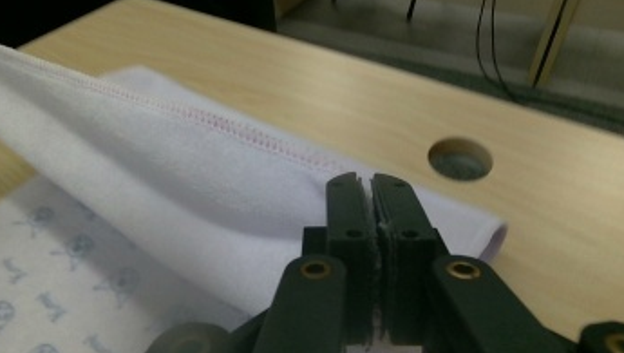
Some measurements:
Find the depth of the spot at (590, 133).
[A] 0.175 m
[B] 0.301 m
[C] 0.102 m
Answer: [B] 0.301 m
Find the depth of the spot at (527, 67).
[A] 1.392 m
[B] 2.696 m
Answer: [A] 1.392 m
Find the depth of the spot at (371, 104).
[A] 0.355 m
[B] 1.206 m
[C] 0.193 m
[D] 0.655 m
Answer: [A] 0.355 m
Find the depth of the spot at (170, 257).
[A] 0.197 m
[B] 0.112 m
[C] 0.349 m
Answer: [A] 0.197 m
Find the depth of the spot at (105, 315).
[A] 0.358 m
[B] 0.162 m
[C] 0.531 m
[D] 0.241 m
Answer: [D] 0.241 m
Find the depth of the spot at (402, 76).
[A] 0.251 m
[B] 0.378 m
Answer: [B] 0.378 m
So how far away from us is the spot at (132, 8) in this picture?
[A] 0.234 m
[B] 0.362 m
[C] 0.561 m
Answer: [C] 0.561 m
